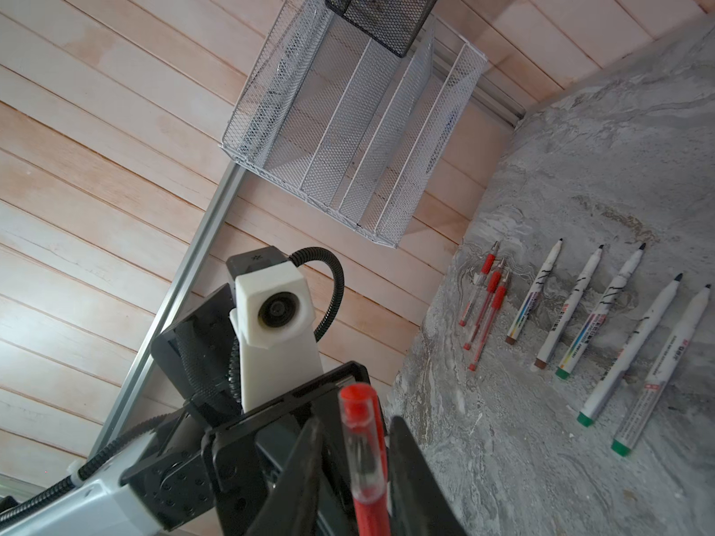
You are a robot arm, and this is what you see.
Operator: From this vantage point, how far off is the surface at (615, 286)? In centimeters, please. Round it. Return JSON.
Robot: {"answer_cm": 28}
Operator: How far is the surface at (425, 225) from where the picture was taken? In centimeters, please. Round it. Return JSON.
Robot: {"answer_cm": 63}
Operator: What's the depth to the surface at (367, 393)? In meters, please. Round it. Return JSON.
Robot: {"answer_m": 0.09}
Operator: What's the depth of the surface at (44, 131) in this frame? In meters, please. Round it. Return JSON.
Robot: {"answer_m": 0.50}
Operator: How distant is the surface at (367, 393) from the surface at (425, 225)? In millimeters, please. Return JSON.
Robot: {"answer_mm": 578}
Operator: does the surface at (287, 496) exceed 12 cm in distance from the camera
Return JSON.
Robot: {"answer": false}
